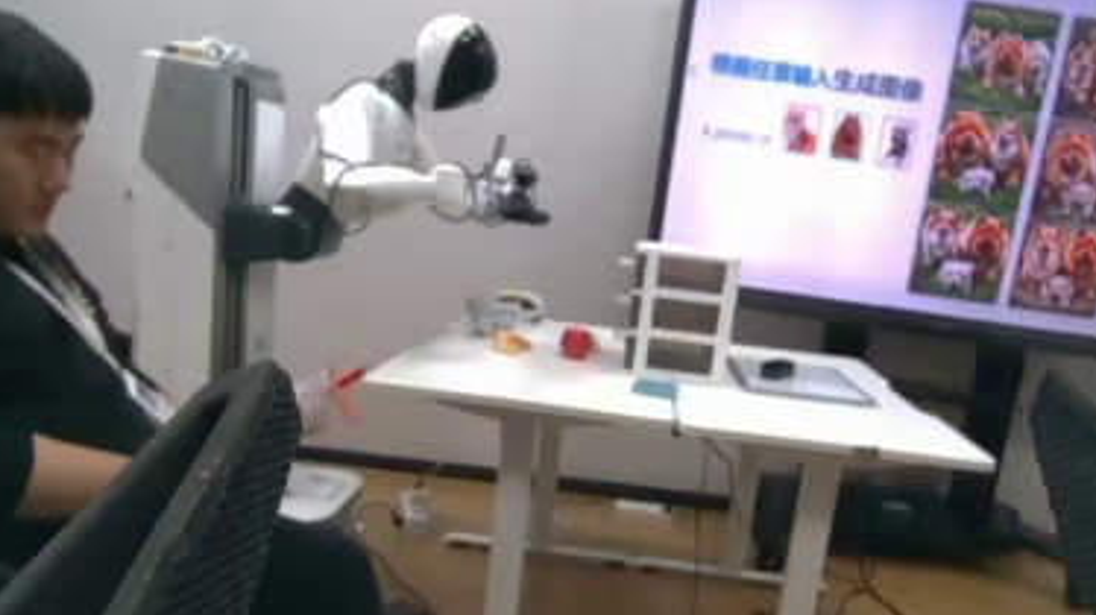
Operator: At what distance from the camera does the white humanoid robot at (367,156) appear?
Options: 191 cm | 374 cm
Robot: 191 cm
